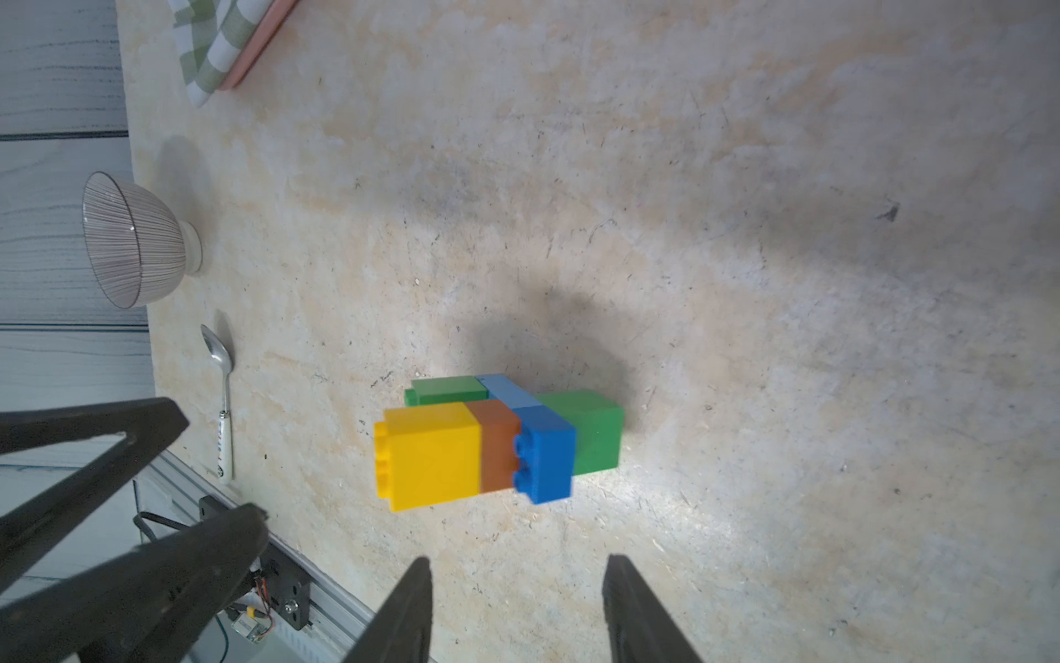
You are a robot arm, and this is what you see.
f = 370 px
- what's the real distance the spoon located at (218, 351) to the yellow brick located at (428, 438)
- That's roughly 0.407 metres.
- How far into the scene is the spoon located at (218, 351), counting from the camera?
- The camera is 0.414 metres from the spoon located at (218, 351).
- check: width of the yellow brick located at (428, 438) < 0.052 metres? (Y/N)
- Y.
